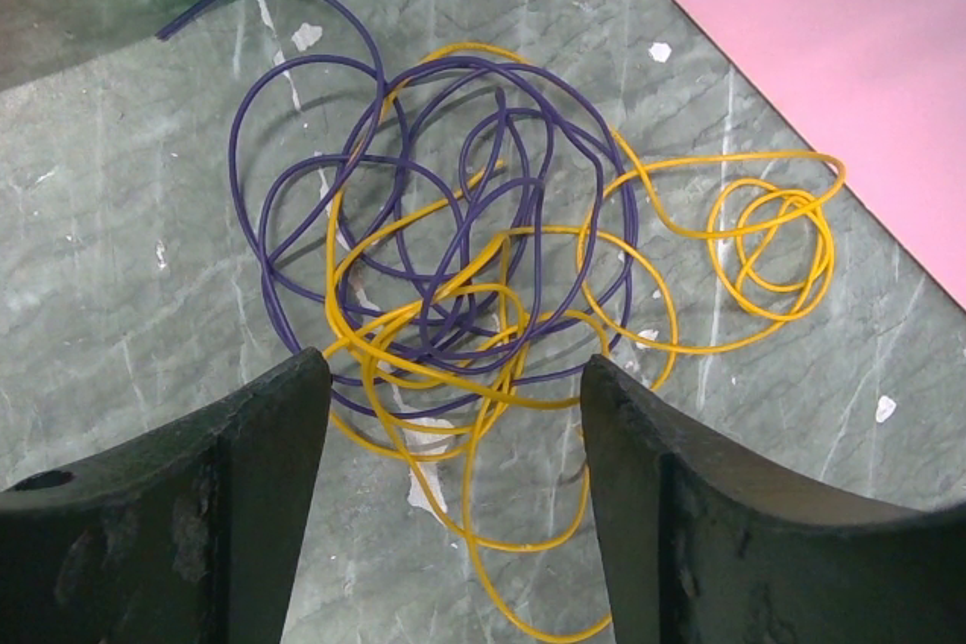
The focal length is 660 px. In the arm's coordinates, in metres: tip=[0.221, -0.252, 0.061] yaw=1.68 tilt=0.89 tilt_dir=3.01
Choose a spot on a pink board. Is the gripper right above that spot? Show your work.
Pink board: pixel (922, 32)
Going straight down, the gripper lands at: (413, 340)
Gap right in the image ≈ 0.187 m
Gap up in the image ≈ 0.109 m
Image right, in the arm's axes = (cos(yaw), sin(yaw)) = (cos(1.68), sin(1.68)) = (-0.109, 0.994)
Image up, in the arm's axes = (-sin(yaw), cos(yaw)) = (-0.994, -0.109)
Move = gap right × image right + gap up × image up = 0.187 × (-0.109, 0.994) + 0.109 × (-0.994, -0.109) = (-0.129, 0.174) m
New position = tip + move = (0.221, -0.252) + (-0.129, 0.174) = (0.092, -0.078) m
Length of the move = √((-0.129)² + 0.174²) = 0.217 m
Lined up (within 0.02 m)? 0.217 ≥ 0.02, so no
